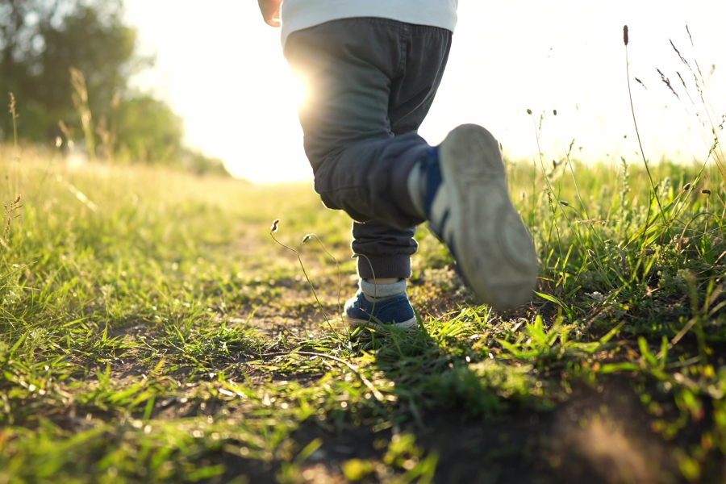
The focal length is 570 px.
The blue sneaker located at 479,218 lies at roughly 49.6 cm from the camera.
Pixel 419,50 appears at a camera distance of 66.3 cm.
Between the blue sneaker located at 479,218 and the elastic pant cuff located at 384,266, the distance is 24.6 cm.
From the lens, the elastic pant cuff located at 384,266 is about 72.5 cm away.
